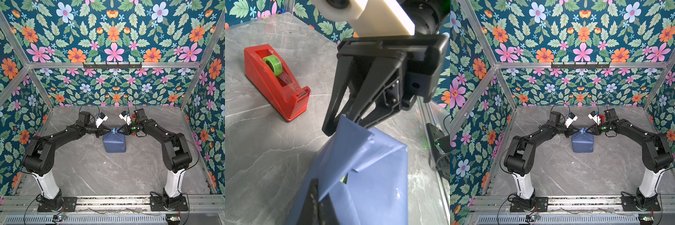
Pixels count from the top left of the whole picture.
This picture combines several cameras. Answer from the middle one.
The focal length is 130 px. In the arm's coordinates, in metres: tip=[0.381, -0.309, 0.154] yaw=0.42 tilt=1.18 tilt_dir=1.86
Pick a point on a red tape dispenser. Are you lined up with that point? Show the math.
Red tape dispenser: at (274, 81)
Where the gripper would land, going straight down: (317, 186)
Offset right in the image ≈ -0.064 m
Offset up in the image ≈ 0.179 m
Image right, in the arm's axes = (cos(yaw), sin(yaw)) = (cos(0.42), sin(0.42)) = (0.913, 0.408)
Image up, in the arm's axes = (-sin(yaw), cos(yaw)) = (-0.408, 0.913)
Move = offset right * image right + offset up * image up = -0.064 * (0.913, 0.408) + 0.179 * (-0.408, 0.913) = (-0.131, 0.137) m
New position = tip + move = (0.381, -0.309) + (-0.131, 0.137) = (0.250, -0.172) m
Length of the move = sqrt((-0.131)^2 + 0.137^2) = 0.190 m
Lined up (within 0.02 m)? 0.190 >= 0.02, so no
